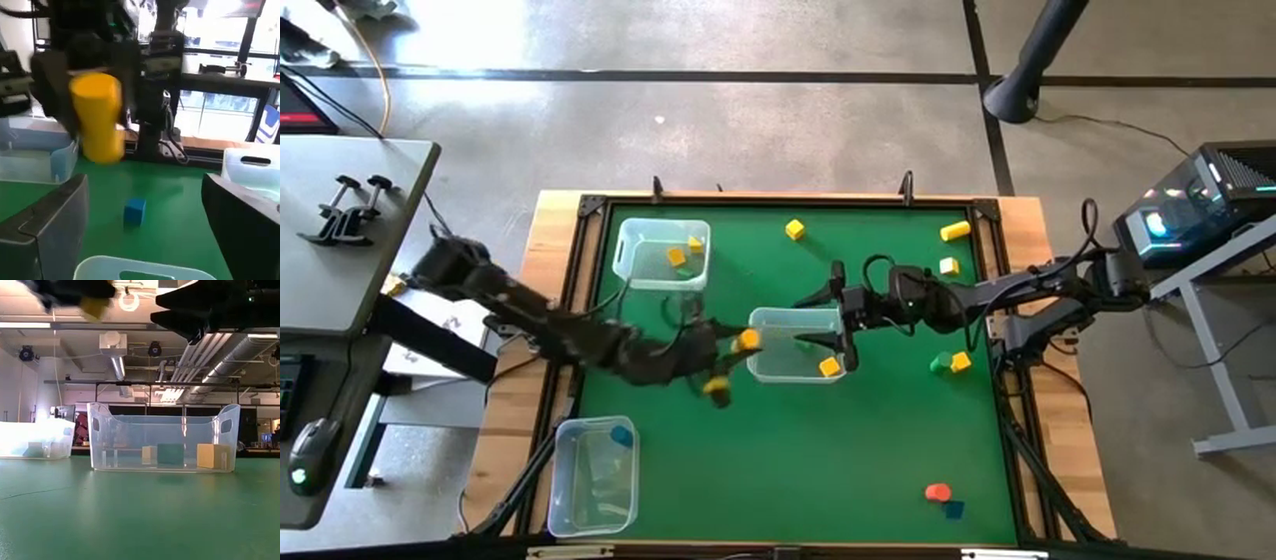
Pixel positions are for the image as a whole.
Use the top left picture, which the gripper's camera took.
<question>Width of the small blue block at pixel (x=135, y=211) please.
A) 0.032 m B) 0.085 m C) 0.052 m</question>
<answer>A)</answer>
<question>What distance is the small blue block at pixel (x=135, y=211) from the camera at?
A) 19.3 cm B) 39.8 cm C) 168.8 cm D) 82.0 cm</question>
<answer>B)</answer>
